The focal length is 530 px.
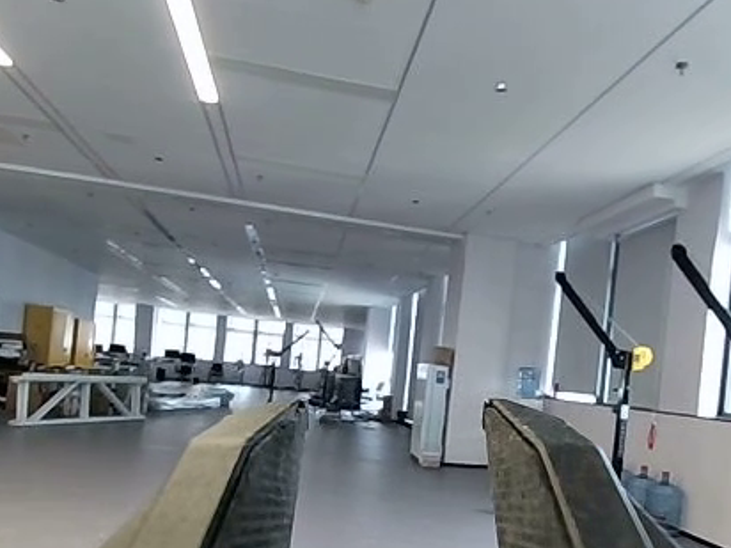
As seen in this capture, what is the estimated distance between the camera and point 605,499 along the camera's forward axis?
60 mm

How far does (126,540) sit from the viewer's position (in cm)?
6.1

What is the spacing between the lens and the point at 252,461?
71 millimetres

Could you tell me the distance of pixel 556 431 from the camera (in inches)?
2.87

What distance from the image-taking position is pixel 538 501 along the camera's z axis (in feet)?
0.215

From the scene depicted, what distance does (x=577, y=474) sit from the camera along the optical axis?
0.209 ft
